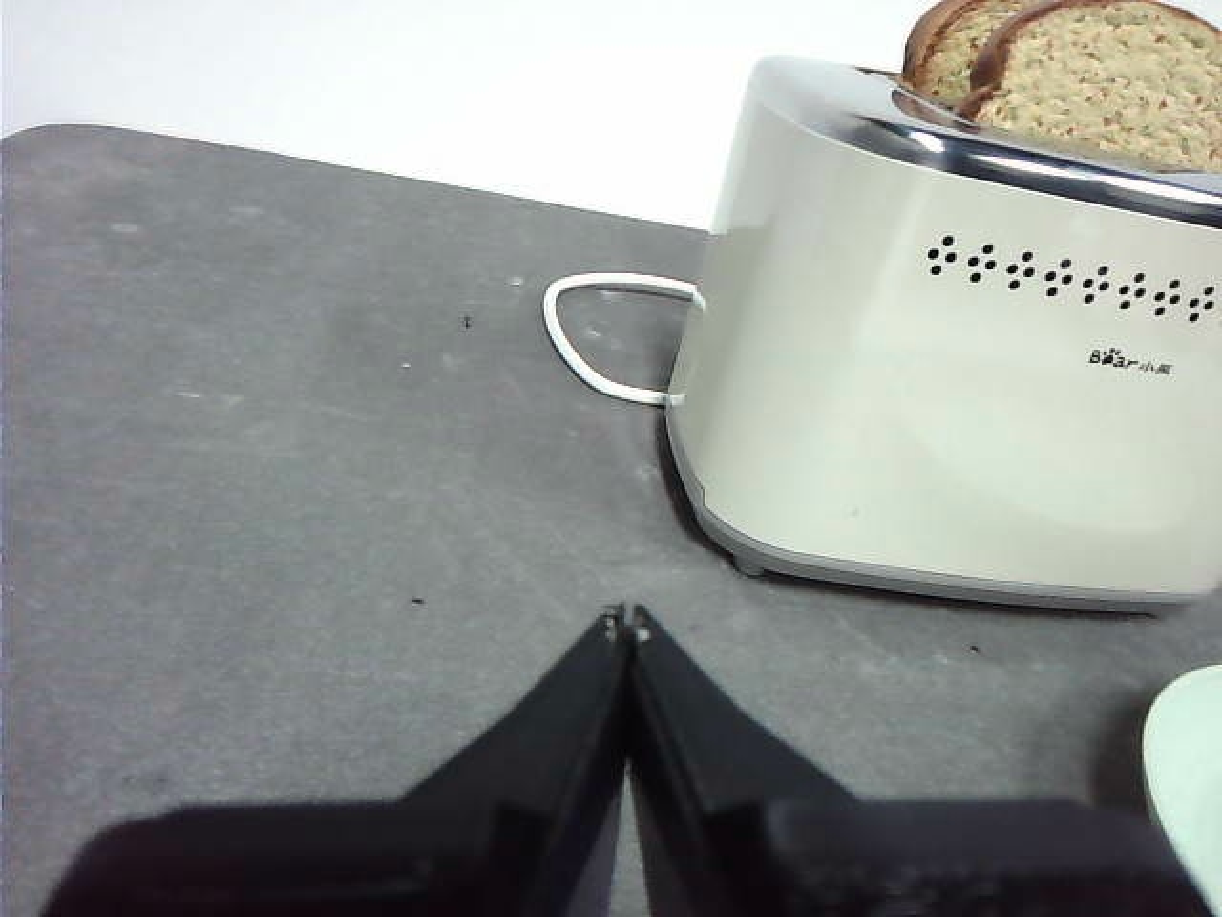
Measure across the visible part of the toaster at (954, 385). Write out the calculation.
Real size ≈ 17.7 cm
Edges: (929, 592), (985, 129)
Size in pixels = √((985 − 929)² + (592 − 129)²) = 466 px
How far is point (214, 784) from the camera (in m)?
0.233
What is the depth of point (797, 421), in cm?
31.4
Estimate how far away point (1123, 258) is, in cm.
27.2
